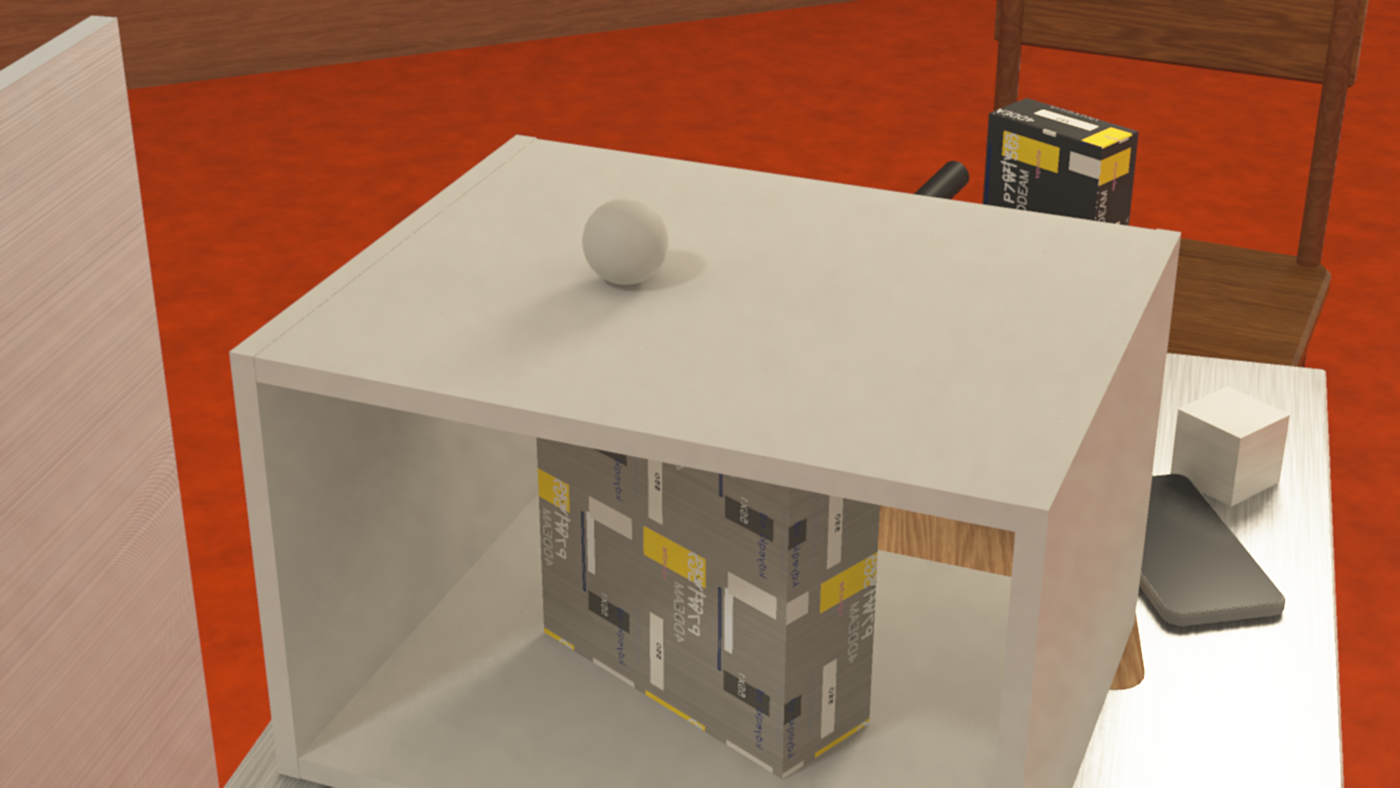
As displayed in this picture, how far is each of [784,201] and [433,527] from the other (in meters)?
0.251

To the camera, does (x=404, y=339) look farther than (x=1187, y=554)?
No

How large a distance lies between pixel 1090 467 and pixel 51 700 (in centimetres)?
92.8

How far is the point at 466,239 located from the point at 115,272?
2.026 feet

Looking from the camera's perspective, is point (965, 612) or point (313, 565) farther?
point (965, 612)

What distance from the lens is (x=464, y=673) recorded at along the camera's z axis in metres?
1.059

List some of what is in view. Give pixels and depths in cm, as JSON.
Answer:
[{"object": "phone", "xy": [1199, 561], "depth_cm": 116.1}]

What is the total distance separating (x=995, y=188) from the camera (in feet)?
4.366

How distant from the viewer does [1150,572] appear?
1150 millimetres

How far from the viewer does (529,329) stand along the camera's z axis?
921 millimetres

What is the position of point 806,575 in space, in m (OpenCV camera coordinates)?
(0.048, 0.082, 0.940)

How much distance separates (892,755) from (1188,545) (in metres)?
0.268

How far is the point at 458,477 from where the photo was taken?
111.1cm

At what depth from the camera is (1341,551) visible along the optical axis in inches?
108.96

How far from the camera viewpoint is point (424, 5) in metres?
4.524

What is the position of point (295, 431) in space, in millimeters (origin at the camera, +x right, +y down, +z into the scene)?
(-183, 17, 941)

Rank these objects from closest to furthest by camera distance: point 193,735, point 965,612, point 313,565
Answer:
point 313,565 → point 965,612 → point 193,735

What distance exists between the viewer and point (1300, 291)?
2.401m
